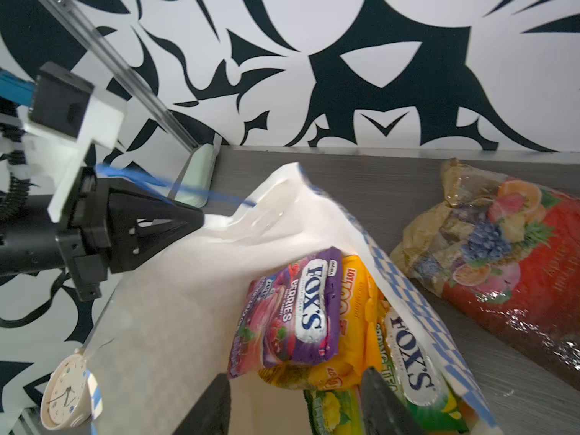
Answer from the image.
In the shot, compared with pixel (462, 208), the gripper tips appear lower.
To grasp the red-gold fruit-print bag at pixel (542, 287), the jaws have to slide right.
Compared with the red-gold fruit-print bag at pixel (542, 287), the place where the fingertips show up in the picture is lower.
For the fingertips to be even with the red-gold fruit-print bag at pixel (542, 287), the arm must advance 15.1 cm.
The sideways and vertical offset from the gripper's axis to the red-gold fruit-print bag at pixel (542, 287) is 25.8 cm to the right and 8.1 cm down.
